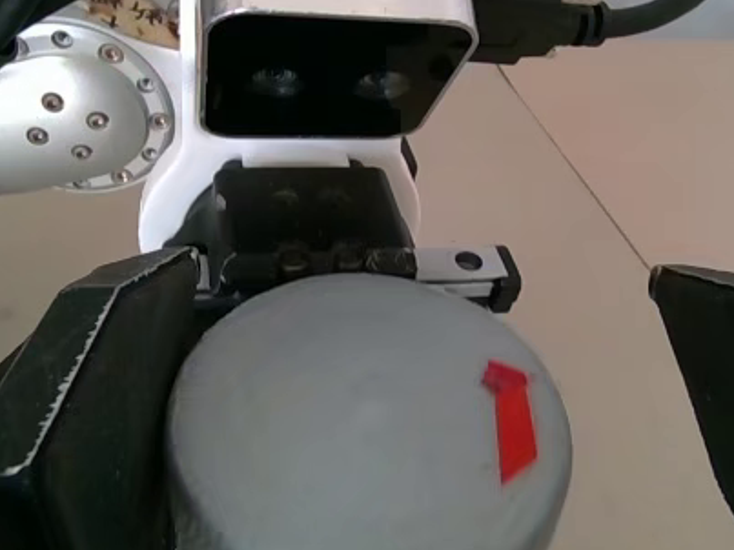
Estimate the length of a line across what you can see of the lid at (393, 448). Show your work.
Physical size ≈ 4.5 cm
Edges: (172, 402), (568, 485)
Size in the image = √((568 - 172)² + (485 - 402)²) = 405 px
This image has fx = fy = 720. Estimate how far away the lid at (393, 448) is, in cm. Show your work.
Depth = focal length · physical size / size in the image = 720 · 4.5 / 405 = 8.0 cm
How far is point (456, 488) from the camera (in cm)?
7.6
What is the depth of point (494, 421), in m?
0.082
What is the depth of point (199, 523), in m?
0.074
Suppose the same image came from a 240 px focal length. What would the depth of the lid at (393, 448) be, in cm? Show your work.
Depth = focal length · physical size / size in the image = 240 · 4.5 / 405 = 2.7 cm
